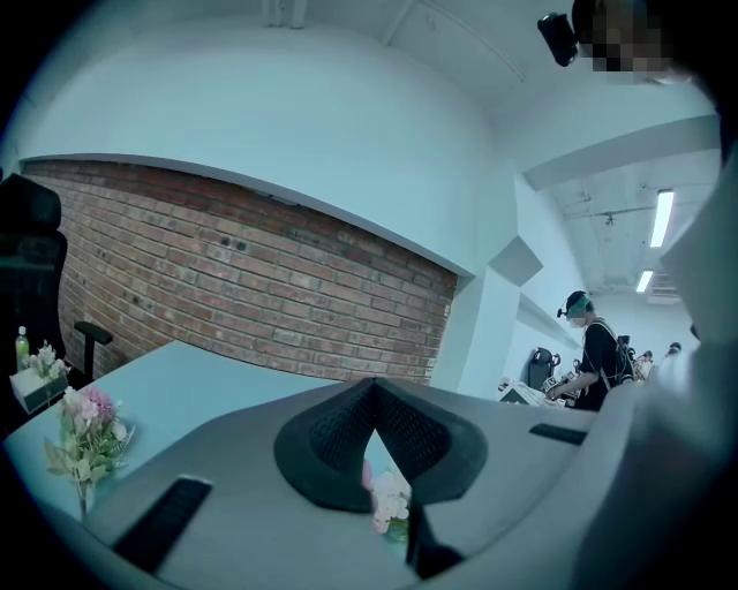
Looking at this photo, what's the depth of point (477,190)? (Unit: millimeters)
840
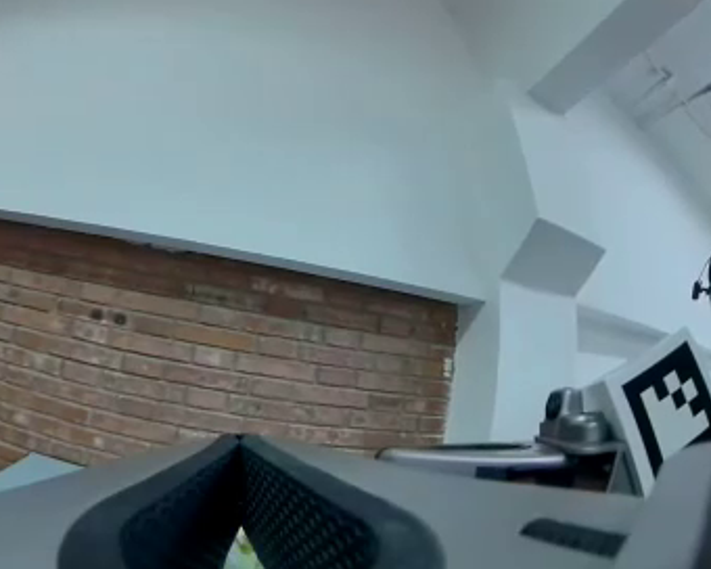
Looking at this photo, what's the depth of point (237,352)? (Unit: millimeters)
811
